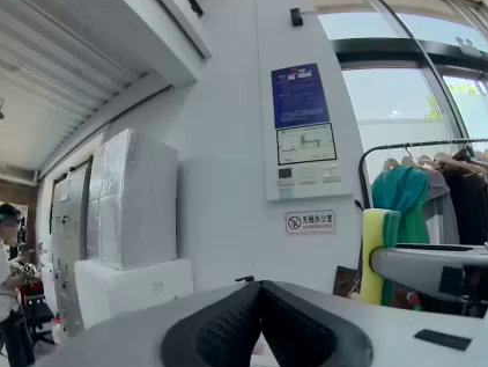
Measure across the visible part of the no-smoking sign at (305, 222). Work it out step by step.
Physical span ≈ 24.4 cm
Edge pixels: (285, 223), (334, 221)
Span in pixels = √((334 - 285)² + (223 - 221)²) = 49 px
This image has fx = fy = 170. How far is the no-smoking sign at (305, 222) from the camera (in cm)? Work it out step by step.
Depth = focal length × physical span / span in pixels = 170 × 24.4 / 49 = 84.7 cm
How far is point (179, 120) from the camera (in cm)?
124.8
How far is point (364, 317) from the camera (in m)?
0.058
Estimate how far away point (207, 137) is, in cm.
112.6
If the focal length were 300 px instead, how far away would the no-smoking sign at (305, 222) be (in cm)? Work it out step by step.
Depth = focal length × physical span / span in pixels = 300 × 24.4 / 49 = 149.4 cm
